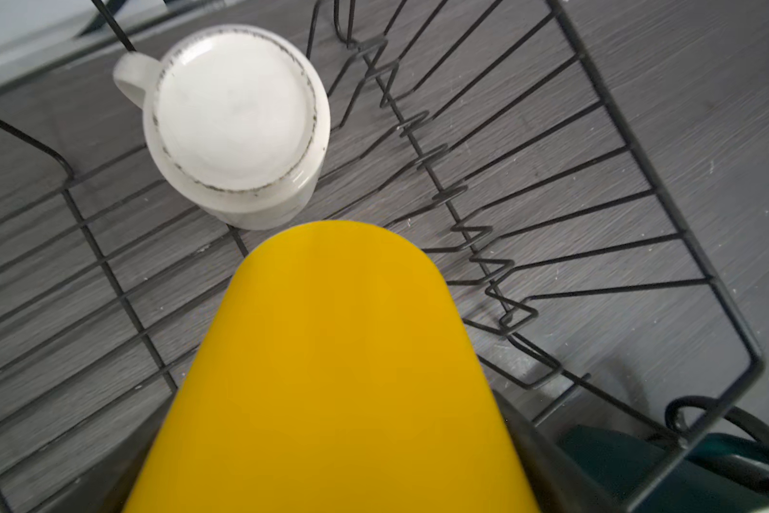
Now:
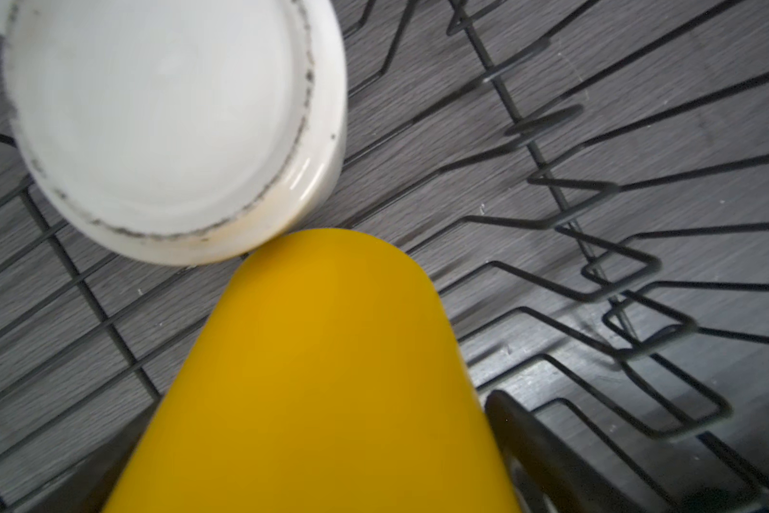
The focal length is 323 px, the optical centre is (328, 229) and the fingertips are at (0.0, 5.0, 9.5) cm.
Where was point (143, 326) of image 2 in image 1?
[147, 309]
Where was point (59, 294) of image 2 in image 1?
[74, 279]
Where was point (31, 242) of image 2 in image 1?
[54, 236]
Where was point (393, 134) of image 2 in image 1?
[348, 165]
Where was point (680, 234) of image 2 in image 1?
[524, 231]
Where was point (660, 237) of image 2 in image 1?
[514, 235]
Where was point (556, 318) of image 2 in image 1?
[460, 303]
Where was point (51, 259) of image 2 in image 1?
[71, 251]
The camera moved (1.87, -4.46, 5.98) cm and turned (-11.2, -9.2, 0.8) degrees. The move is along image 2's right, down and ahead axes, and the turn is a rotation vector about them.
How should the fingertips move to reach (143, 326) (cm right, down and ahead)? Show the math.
In image 1: (147, 309)
Lens distortion: small
Corrected for the turn = (147, 309) rotated by (11.2, 9.2, -0.8) degrees = (215, 243)
Disparity in y = 243 - 326 = -83 px
Pixels from centre = 243 - 229 = 14 px
Depth = (focal length · move down - pixels from centre · move ahead) / disparity = (323 · (-4.46) - 14 · 5.98) / (-83) = (-1440.58 - 83.72) / (-83) = -1524.3 / (-83) = 18.4 cm
Right of the camera ≈ -10.6 cm
Down from the camera ≈ 5.2 cm
Offset = (right, down, depth) - fingertips = (-10.6, 5.2, 18.4) - (0.0, 5.0, 9.5) = (-10.6, 0.2, 8.9) cm
Is that point where the fingertips would close? no
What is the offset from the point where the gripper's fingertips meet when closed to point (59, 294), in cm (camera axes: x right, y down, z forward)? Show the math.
In image 1: (74, 279)
Lens distortion: small
Corrected for the turn = (74, 279) rotated by (11.2, 9.2, -0.8) degrees = (151, 216)
Disparity in x = 151 - 59 = 92 px
Pixels from centre = 151 - 328 = -177 px
Depth = (focal length · move right - pixels from centre · move ahead) / disparity = (323 · 1.87 - (-177) · 5.98) / 92 = (604.01 - (-1058.46)) / 92 = 1662.47 / 92 = 18.1 cm
Right of the camera ≈ -15.2 cm
Down from the camera ≈ 3.4 cm
Offset = (right, down, depth) - fingertips = (-15.2, 3.4, 18.1) - (0.0, 5.0, 9.5) = (-15.2, -1.6, 8.6) cm
Is that point where the fingertips would close? no
